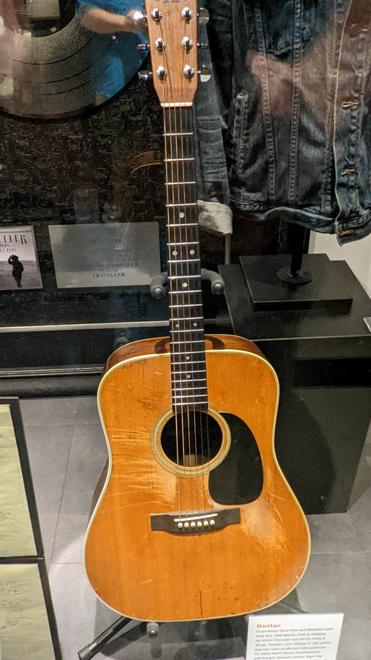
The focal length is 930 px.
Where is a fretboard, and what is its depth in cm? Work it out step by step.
Pixel: (183, 264)
Opposite edges: (177, 108), (190, 409)
Size in the image = sqrt((190 - 177)**2 + (409 - 108)**2) = 301 px
Real size ~ 48.6 cm
Distance = focal length * real size / size in the image = 930 * 48.6 / 301 = 150.2 cm
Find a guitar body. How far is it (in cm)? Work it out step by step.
Pixel: (192, 487)
Opposite edges: (168, 339), (199, 617)
Size in the image = sqrt((199 - 168)**2 + (617 - 339)**2) = 280 px
Real size ~ 46.5 cm
Distance = focal length * real size / size in the image = 930 * 46.5 / 280 = 154.4 cm
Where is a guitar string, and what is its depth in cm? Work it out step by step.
Pixel: (174, 317)
Opposite edges: (163, 39), (185, 497)
Size in the image = sqrt((185 - 163)**2 + (497 - 39)**2) = 459 px
Real size ~ 70.4 cm
Distance = focal length * real size / size in the image = 930 * 70.4 / 459 = 142.6 cm
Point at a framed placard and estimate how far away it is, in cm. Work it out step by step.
Pixel: (105, 254)
Opposite edges: (53, 256), (159, 251)
Size in the image = sqrt((159 - 53)**2 + (256 - 251)**2) = 106 px
Real size ~ 22.1 cm
Distance = focal length * real size / size in the image = 930 * 22.1 / 106 = 193.9 cm
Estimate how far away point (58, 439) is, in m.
2.06
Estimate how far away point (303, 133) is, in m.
1.54
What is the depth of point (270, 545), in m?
1.57
